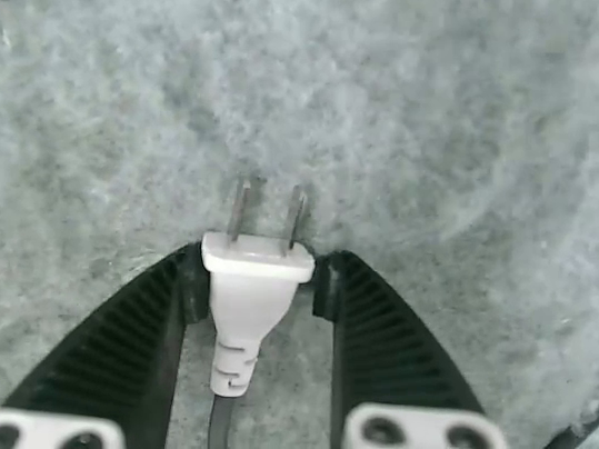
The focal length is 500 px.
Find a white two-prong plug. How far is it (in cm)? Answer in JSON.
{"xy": [258, 271], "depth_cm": 11.0}
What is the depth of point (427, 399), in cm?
8.1
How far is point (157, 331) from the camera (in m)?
0.098
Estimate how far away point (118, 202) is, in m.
0.113
